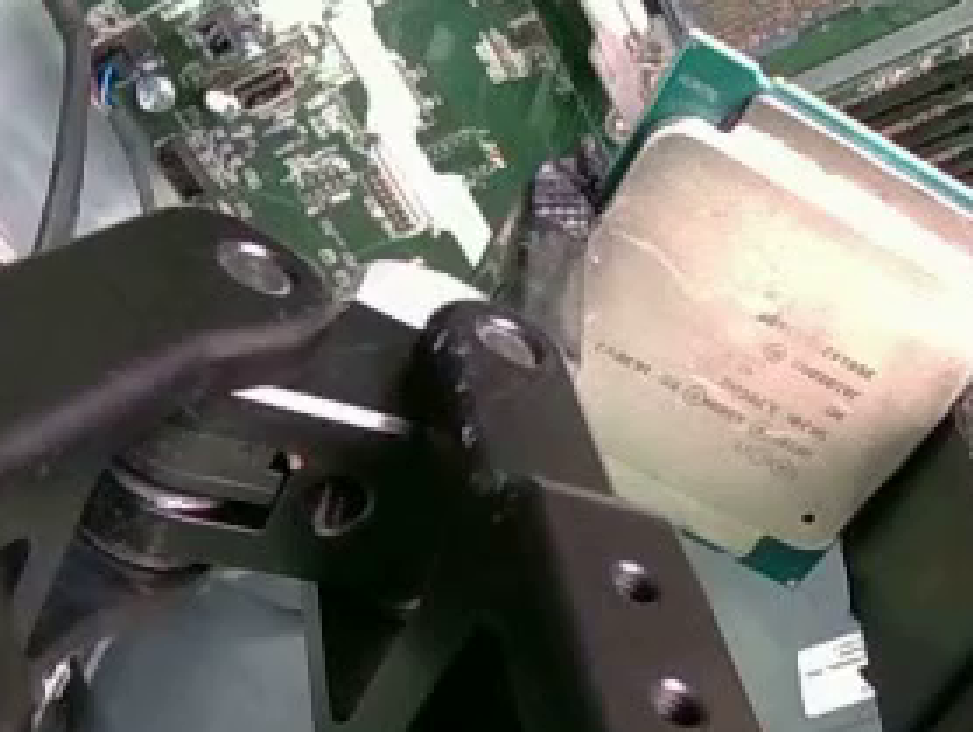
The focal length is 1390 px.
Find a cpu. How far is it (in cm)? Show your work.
Location: (799, 320)
Edge pixels: (594, 221), (935, 422)
Size in the image = sqrt((935 - 594)**2 + (422 - 221)**2) = 396 px
True size ~ 4.2 cm
Distance from the camera = focal length * true size / size in the image = 1390 * 4.2 / 396 = 14.7 cm
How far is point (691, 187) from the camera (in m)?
0.136
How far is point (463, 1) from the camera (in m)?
0.282
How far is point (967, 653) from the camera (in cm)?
13.0
